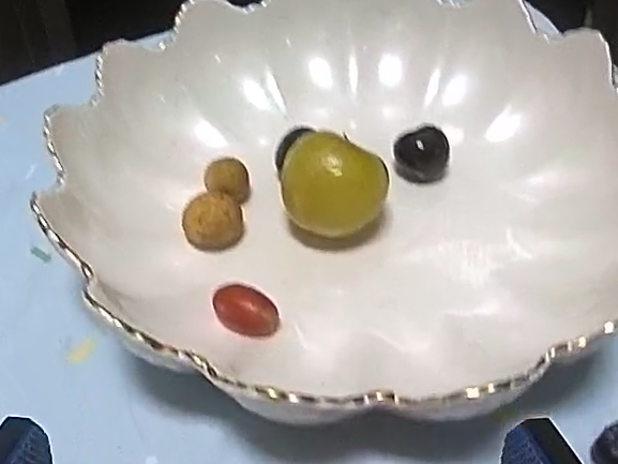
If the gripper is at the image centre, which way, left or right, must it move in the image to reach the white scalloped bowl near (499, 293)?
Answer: right
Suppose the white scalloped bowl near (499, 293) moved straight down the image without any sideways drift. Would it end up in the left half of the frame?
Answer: no
